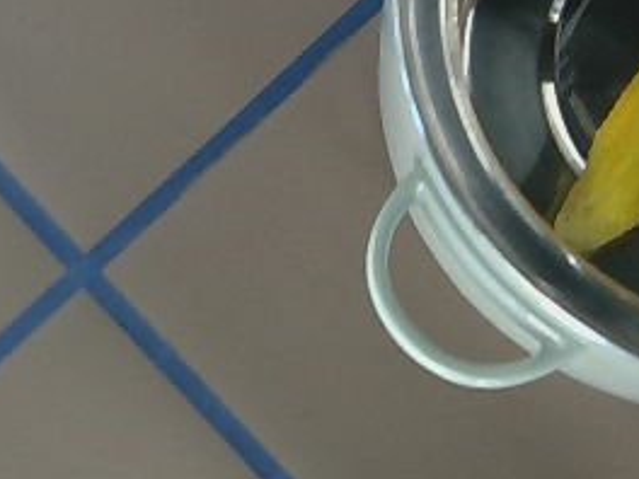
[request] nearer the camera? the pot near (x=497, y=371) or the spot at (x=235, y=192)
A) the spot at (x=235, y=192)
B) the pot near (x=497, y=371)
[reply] B
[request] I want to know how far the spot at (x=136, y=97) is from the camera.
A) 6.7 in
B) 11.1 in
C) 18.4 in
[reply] C
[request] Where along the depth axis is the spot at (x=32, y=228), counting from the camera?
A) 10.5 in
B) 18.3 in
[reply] B
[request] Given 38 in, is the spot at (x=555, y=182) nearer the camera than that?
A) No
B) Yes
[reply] B
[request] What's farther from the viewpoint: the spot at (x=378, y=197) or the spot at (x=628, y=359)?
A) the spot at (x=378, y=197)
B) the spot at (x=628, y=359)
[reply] A
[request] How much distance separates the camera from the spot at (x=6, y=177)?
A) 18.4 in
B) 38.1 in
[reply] A
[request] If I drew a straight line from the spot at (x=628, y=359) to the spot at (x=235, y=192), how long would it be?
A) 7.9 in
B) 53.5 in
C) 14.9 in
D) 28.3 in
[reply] A
